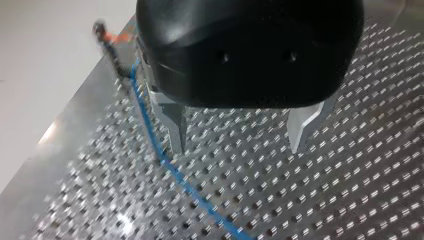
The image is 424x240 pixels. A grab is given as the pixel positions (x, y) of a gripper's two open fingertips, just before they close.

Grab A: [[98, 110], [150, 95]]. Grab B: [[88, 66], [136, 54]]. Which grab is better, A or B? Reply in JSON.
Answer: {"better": "B", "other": "misses"}

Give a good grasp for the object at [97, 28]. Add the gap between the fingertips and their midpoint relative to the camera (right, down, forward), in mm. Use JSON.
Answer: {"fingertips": [[96, 73], [140, 58]], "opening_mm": 36, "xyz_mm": [-78, -49, 248]}

